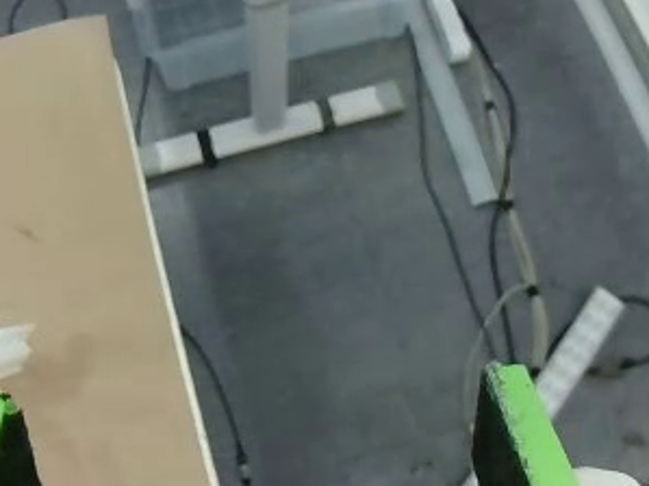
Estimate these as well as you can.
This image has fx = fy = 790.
depth of the surface at x=213, y=155

I'd estimate 1.4 m.

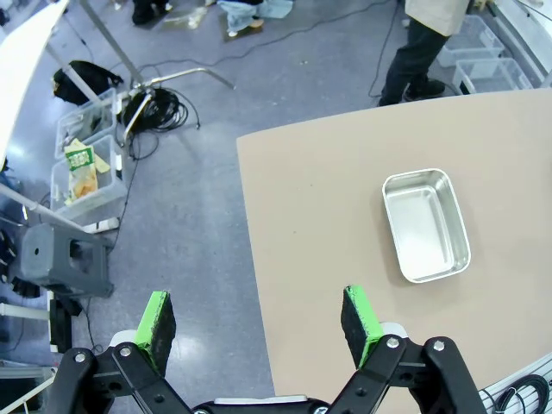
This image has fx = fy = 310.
depth of the surface at x=54, y=191

I'd estimate 1.6 m.

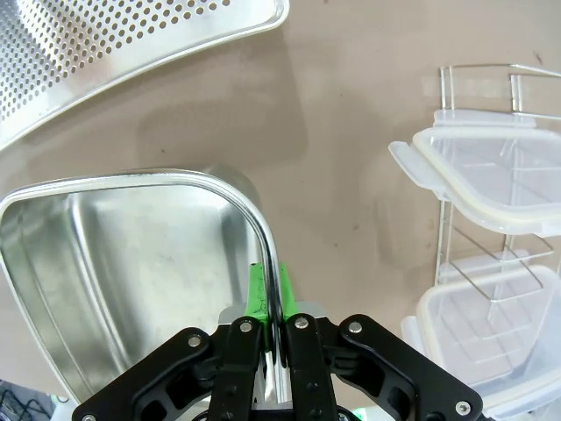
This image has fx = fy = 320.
depth of the surface at x=330, y=299

I'd estimate 0.3 m.

